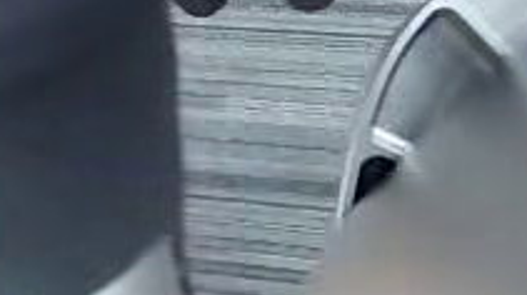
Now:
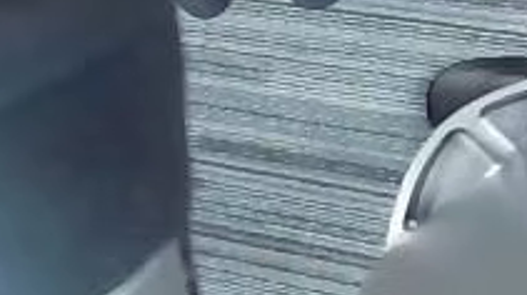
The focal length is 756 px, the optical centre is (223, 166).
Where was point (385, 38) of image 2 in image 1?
[339, 54]
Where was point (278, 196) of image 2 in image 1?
[243, 220]
